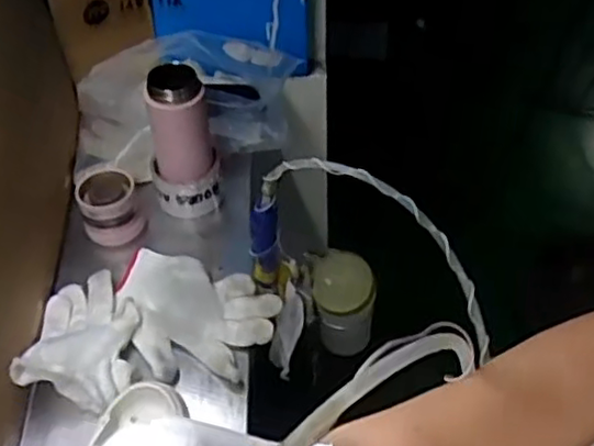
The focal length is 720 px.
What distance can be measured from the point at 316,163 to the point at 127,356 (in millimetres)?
294

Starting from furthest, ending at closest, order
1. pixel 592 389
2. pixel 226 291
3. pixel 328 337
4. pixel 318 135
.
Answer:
pixel 318 135 → pixel 328 337 → pixel 226 291 → pixel 592 389

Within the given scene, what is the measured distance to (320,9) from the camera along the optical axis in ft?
3.40

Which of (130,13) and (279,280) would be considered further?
(130,13)

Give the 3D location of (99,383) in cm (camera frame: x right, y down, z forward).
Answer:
(-18.6, 15.2, 69.6)

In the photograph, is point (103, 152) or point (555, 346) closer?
point (555, 346)

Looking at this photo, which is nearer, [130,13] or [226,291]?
[226,291]

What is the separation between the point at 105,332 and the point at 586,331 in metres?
0.52

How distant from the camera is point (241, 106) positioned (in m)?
0.88

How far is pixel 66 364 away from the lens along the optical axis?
691 millimetres

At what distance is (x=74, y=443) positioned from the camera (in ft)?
2.27

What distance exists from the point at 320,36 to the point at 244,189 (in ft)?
0.89

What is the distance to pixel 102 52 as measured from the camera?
3.116ft

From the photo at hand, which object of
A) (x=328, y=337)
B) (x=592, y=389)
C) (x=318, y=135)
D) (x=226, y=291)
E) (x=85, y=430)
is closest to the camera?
(x=592, y=389)

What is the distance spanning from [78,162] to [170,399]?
1.291 ft

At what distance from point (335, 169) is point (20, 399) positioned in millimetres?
372

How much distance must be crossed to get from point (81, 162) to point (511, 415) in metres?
0.76

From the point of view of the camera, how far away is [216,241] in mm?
884

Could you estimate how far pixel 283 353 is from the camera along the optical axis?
828mm

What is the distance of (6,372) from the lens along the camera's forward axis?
690 millimetres

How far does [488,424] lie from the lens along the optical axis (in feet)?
0.98

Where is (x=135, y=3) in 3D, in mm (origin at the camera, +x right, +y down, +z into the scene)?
(-207, -281, 935)

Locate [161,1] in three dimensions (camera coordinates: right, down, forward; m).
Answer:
(-0.177, -0.290, 0.954)
